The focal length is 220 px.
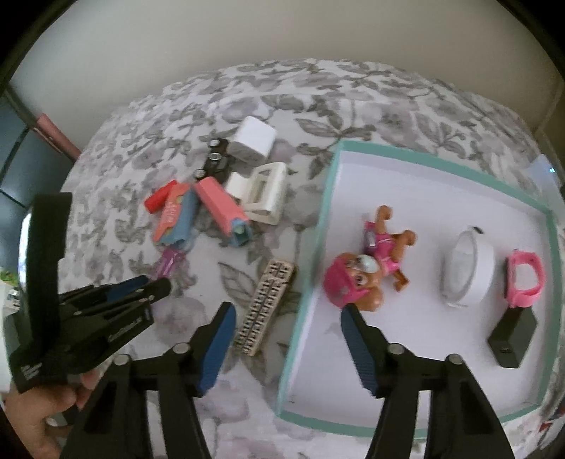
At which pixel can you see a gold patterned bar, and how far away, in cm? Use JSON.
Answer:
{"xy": [265, 305], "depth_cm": 15.9}

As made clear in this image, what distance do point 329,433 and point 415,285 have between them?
140 millimetres

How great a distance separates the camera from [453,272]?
0.132 meters

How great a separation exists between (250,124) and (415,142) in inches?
7.31

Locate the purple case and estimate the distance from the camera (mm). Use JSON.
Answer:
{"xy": [168, 263], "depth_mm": 204}

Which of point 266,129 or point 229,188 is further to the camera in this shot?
point 266,129

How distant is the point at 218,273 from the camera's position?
0.629 ft

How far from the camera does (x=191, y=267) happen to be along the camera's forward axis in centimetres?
19.9

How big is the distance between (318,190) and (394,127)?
0.436 feet

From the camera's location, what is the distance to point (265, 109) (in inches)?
9.90

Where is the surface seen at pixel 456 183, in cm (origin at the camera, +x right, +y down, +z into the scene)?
(17.2, -6.6, 16.3)

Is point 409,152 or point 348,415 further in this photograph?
point 409,152

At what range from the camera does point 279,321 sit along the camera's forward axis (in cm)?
16.7

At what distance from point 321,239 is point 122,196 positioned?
1.042ft

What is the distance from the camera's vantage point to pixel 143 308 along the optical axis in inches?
4.79

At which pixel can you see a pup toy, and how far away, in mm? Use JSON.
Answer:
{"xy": [360, 279], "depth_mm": 132}

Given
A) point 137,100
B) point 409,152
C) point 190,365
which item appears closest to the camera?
point 190,365

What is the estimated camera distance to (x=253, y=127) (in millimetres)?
201

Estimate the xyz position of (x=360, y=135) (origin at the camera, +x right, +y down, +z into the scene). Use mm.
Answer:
(83, -128, 211)

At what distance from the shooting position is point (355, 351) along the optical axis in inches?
3.40

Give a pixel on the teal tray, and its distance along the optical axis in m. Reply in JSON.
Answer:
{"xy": [424, 159], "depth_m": 0.159}
